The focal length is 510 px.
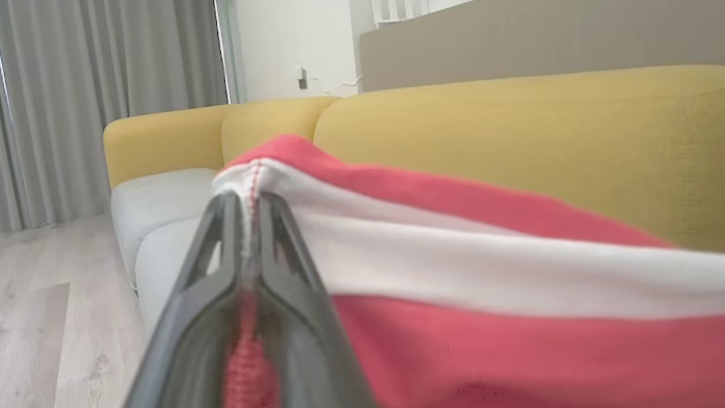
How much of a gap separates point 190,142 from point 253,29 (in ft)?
2.54

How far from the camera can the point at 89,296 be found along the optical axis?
1.83m

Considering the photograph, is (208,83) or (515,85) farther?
(208,83)

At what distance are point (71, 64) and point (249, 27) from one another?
49.88 inches

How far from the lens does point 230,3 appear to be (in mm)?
3153

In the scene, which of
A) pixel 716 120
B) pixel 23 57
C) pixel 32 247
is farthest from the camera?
pixel 23 57

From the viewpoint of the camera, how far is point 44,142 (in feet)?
9.84

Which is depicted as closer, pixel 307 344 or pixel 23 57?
pixel 307 344

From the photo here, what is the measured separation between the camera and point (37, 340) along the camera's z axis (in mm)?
1496

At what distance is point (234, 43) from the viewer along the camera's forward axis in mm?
3224

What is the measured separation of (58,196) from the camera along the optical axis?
3.09 meters

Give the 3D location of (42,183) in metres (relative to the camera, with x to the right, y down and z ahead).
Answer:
(-2.105, -0.124, 3.026)

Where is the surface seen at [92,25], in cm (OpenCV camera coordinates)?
(-177.2, -119.5, 304.5)

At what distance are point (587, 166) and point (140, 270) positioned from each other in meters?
1.05

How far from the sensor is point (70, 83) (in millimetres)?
3025

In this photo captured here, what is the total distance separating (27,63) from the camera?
9.432 ft

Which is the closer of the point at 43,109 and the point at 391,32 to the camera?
the point at 391,32

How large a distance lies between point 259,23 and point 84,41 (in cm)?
130.4

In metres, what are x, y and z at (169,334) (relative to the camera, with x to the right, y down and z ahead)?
(-0.026, 0.018, 0.068)

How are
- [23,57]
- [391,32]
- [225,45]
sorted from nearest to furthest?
1. [391,32]
2. [23,57]
3. [225,45]

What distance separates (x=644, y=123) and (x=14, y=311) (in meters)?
1.99

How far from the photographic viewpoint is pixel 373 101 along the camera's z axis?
54.86 inches

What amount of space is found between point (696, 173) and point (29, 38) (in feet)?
11.38
